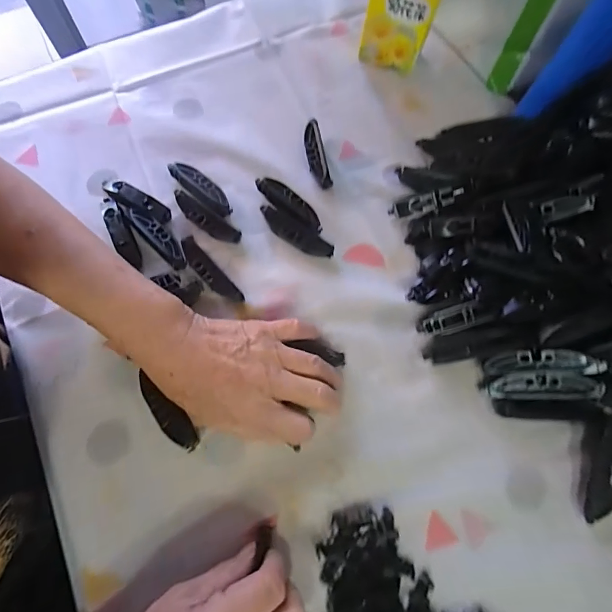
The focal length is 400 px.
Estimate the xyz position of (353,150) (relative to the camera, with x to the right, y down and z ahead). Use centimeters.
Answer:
(5.0, -16.6, 41.1)

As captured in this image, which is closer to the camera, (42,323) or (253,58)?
(42,323)

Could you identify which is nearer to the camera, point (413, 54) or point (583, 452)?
point (583, 452)

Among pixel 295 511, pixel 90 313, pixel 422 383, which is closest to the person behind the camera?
pixel 90 313

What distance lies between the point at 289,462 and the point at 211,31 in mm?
471

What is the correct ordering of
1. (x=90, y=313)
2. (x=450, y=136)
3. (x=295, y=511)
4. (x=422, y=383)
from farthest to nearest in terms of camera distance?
(x=450, y=136), (x=422, y=383), (x=295, y=511), (x=90, y=313)

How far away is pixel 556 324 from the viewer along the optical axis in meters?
0.325

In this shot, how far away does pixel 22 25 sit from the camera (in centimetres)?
113.6

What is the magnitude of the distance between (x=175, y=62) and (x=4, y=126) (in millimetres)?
197

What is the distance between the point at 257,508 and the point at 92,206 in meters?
0.313

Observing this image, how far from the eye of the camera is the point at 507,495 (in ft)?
1.090

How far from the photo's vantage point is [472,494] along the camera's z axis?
1.090ft

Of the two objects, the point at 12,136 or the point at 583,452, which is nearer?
the point at 583,452

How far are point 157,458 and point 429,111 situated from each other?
0.427m

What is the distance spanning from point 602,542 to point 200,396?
31.1 centimetres

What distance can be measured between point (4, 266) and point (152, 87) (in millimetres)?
264

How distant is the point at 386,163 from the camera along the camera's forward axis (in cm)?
40.9

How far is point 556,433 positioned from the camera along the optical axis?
0.348 metres

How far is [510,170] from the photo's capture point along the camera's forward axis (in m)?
0.367

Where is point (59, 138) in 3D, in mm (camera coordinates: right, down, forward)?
(-265, -180, 394)

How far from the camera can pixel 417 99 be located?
428mm

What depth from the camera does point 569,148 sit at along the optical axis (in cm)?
35.4

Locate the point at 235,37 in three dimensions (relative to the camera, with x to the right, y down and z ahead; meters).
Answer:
(-0.083, -0.318, 0.438)
